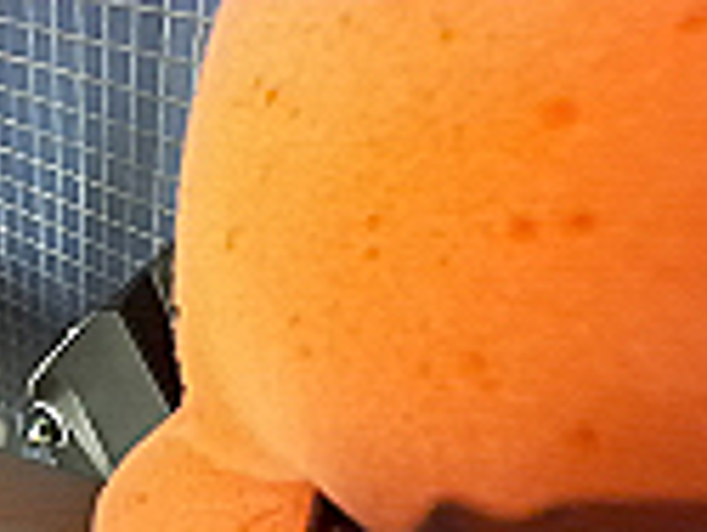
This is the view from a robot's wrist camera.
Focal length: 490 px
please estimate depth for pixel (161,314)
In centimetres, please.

around 42.9 cm

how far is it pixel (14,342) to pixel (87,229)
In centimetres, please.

around 41.0 cm

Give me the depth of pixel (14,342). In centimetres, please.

around 96.7 cm

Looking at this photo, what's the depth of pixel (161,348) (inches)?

around 16.3 in

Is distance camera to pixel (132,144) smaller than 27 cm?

no

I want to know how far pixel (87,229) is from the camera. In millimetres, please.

around 771 mm

